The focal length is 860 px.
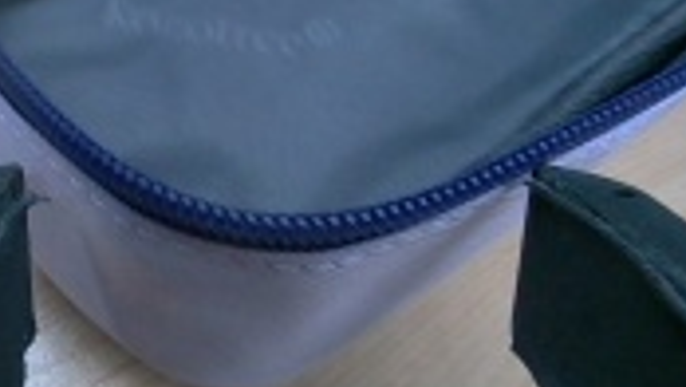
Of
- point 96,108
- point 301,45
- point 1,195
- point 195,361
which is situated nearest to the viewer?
point 1,195

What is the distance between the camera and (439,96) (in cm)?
16.6

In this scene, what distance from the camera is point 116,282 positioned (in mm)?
99

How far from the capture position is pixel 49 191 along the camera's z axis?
9.7cm

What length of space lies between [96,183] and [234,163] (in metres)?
0.050

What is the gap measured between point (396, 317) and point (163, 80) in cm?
5.8

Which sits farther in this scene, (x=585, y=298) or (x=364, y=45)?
(x=364, y=45)

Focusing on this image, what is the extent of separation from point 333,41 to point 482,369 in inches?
2.63

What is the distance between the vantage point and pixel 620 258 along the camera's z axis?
0.275ft

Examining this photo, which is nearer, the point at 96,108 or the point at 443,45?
the point at 96,108

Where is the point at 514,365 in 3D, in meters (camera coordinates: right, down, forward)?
(0.027, 0.028, 0.145)

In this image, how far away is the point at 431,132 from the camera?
15.7 cm

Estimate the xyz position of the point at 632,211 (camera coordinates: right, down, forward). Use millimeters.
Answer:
(28, 2, 91)

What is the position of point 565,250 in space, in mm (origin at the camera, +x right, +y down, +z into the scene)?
(21, 6, 89)

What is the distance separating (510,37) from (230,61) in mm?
58

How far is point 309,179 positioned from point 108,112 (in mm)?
36

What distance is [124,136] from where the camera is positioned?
0.450ft

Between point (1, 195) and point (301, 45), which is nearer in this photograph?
point (1, 195)

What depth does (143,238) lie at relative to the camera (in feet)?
0.296

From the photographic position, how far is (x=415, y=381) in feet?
0.458

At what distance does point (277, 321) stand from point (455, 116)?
7.4 centimetres

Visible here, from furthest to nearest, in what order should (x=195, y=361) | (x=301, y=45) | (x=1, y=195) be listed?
(x=301, y=45), (x=195, y=361), (x=1, y=195)

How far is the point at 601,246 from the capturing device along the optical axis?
0.280 ft
